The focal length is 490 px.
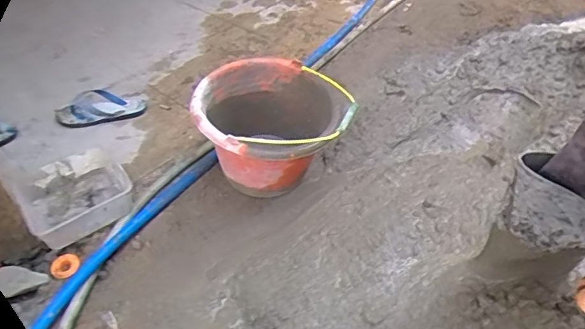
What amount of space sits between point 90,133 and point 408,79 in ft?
2.899

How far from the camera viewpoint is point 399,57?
148.3 cm

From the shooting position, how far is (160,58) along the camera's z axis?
1.578 meters

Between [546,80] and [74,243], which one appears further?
[546,80]

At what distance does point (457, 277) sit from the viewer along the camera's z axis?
0.829 metres

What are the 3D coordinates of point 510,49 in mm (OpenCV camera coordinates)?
(652, -344, 1465)

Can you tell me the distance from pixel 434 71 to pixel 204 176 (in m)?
0.757

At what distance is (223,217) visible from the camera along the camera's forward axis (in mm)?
1039

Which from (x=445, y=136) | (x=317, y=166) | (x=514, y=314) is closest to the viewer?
(x=514, y=314)

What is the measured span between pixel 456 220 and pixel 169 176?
2.054 feet

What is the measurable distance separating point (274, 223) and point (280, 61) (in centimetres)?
35.8

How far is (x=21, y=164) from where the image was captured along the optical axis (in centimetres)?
118.9

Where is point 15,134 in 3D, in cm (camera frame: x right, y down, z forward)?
(-70.2, -7.5, 124.0)

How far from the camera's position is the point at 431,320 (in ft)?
2.563

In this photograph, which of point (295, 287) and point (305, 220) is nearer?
point (295, 287)

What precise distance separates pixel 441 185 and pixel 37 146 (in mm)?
968

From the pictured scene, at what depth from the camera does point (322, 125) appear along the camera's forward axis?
3.640 ft

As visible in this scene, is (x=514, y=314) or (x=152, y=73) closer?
(x=514, y=314)

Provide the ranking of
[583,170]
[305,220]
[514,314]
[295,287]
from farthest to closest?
1. [305,220]
2. [295,287]
3. [514,314]
4. [583,170]

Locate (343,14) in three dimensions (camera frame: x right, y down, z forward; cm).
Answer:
(18.1, -53.4, 174.9)

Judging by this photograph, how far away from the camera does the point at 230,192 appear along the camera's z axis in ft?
3.559

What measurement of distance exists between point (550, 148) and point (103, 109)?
1.120 m

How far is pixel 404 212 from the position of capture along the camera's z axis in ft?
3.070
